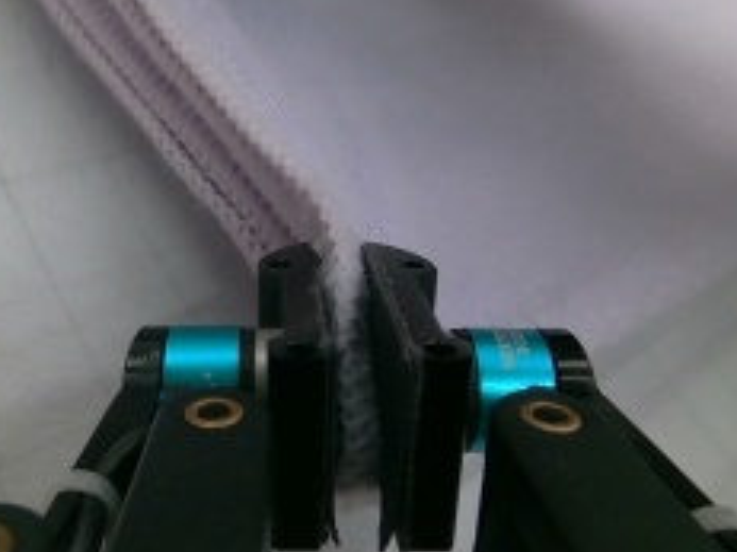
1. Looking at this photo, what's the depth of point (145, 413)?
7.5 cm
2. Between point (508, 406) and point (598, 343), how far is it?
10.5 cm
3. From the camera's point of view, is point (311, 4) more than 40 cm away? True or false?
False
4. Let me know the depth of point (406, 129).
18.1 cm
